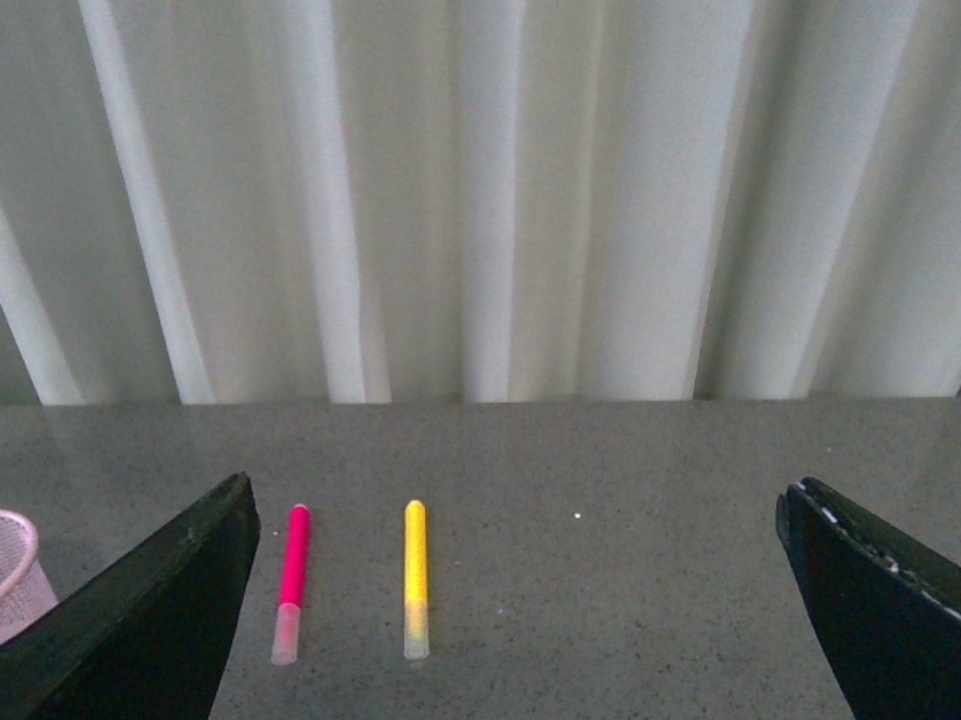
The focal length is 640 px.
The pink pen at (297, 546) relative to the end effector axis, up/down, as seen from the wrist camera? Reply in plain English. Jog 285 mm down.
Distance from the jaw tips to the pink pen at (297, 546) along the approach axis? Reply in plain English. Close to 255 mm.
In which lateral direction, left or right, does the pink pen at (297, 546) sit relative to the gripper? Reply in plain English. Looks like left.
